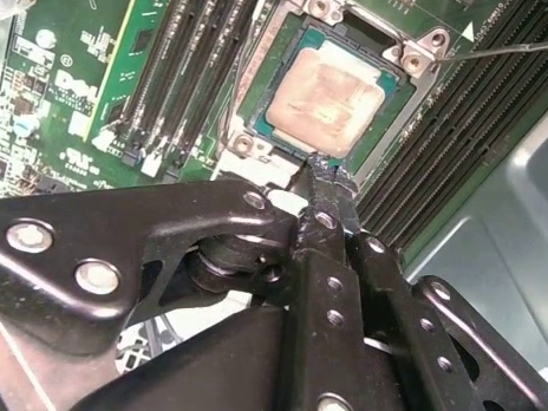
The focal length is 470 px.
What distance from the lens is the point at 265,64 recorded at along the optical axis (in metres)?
0.21

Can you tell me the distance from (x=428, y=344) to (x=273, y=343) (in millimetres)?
30

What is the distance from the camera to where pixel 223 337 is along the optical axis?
75 millimetres

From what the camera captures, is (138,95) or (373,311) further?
(138,95)

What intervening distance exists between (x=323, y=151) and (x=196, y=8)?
0.08 metres

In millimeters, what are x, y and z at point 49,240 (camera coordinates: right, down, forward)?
(-34, 5, 71)

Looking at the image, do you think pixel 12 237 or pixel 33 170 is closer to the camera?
pixel 12 237

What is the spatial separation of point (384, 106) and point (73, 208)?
0.16 metres

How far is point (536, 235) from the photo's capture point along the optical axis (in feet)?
0.61

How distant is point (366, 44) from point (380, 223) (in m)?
0.09

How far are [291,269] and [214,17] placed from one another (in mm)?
137

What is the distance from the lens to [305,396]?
6.2 centimetres

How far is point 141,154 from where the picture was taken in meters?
0.23

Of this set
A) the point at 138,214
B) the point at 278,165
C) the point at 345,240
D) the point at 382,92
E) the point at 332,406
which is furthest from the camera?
the point at 278,165

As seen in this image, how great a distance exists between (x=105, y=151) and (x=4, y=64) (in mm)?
58

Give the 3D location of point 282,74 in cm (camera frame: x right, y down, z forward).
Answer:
(0.4, -5.7, 20.7)

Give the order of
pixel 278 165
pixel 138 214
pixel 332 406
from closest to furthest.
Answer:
pixel 332 406, pixel 138 214, pixel 278 165

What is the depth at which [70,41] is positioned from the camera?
20.9cm

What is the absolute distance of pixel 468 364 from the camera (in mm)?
104

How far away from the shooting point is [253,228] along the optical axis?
10.7cm

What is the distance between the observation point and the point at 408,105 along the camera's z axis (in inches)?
8.39

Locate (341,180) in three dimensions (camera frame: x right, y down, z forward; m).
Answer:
(0.023, -0.009, 0.159)

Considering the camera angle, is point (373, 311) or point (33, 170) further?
point (33, 170)
